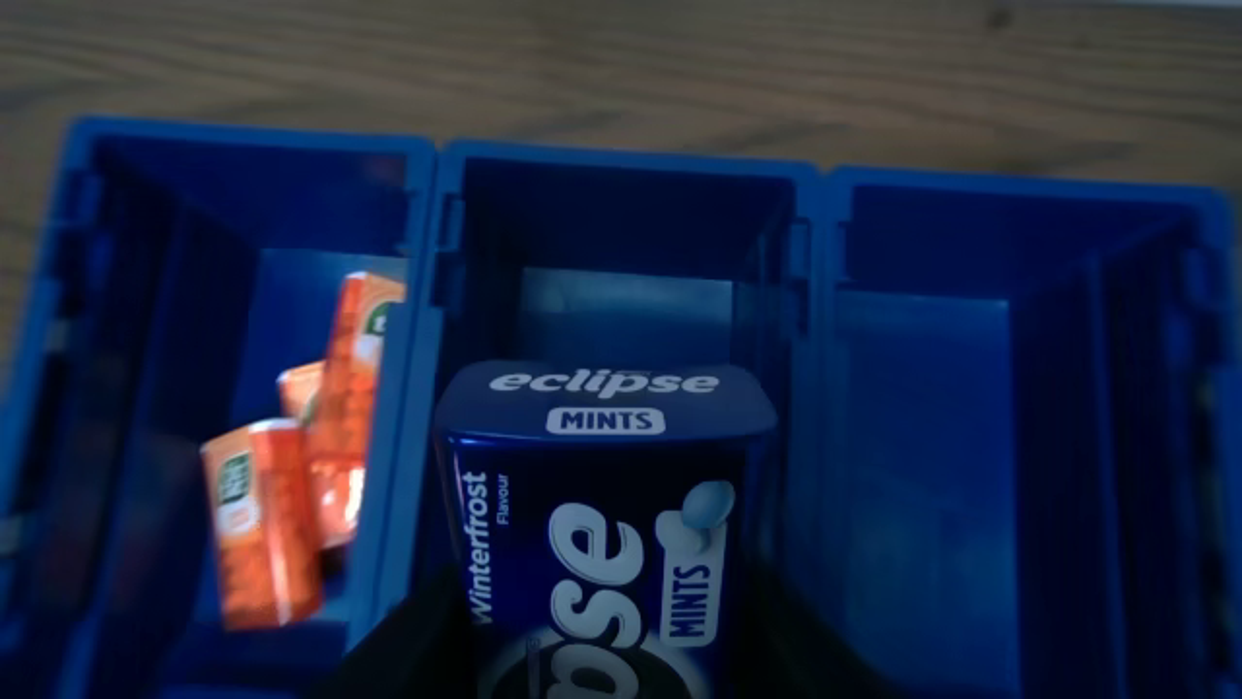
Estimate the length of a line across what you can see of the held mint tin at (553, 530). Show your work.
Real size ≈ 3.0 cm
Edges: (451, 530), (740, 530)
Size in pixels = 740 − 451 = 289 px
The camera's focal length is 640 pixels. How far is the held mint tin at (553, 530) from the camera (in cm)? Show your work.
Depth = focal length × real size / size in pixels = 640 × 3.0 / 289 = 6.6 cm
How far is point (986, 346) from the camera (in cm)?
23.4
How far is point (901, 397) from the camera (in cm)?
23.0
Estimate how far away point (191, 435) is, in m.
0.201
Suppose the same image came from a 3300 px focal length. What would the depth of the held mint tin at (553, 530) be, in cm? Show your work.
Depth = focal length × real size / size in pixels = 3300 × 3.0 / 289 = 34.3 cm
